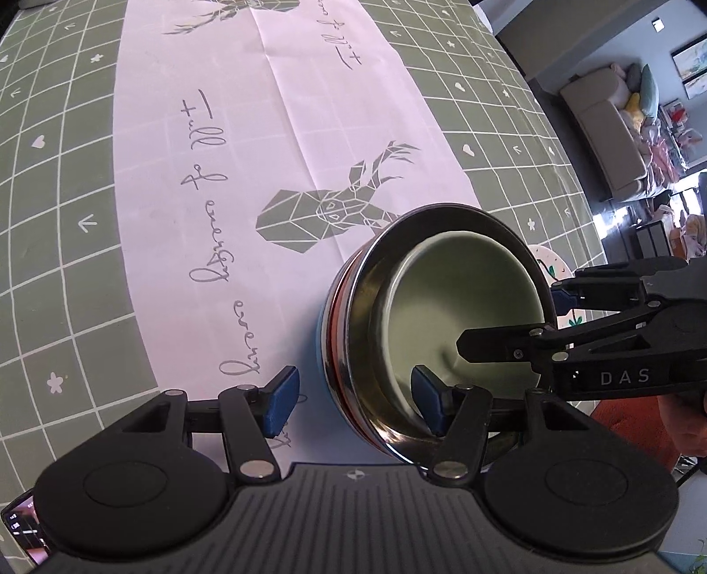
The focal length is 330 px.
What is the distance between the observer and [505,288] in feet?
0.538

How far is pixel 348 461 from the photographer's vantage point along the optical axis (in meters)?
0.203

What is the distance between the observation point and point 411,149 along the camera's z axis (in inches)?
10.90

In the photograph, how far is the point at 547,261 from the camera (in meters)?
0.282

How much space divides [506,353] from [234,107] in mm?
258

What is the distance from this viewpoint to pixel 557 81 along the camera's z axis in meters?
1.794

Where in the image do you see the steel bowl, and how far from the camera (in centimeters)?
(354, 353), 12.1 centimeters

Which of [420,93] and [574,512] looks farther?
[420,93]

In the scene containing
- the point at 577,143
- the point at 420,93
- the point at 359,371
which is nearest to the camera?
the point at 359,371

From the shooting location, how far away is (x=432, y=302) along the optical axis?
16.6cm

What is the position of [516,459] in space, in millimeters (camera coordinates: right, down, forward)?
(35, 35, 58)

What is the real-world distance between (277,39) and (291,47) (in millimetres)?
19

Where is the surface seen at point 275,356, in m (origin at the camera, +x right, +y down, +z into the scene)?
(-0.050, 0.038, 0.201)

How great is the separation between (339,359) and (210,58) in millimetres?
286

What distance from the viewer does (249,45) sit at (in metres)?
0.237

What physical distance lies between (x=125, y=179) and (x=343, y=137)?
0.573ft

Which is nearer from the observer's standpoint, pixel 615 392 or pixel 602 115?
pixel 615 392

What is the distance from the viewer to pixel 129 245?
0.176 metres
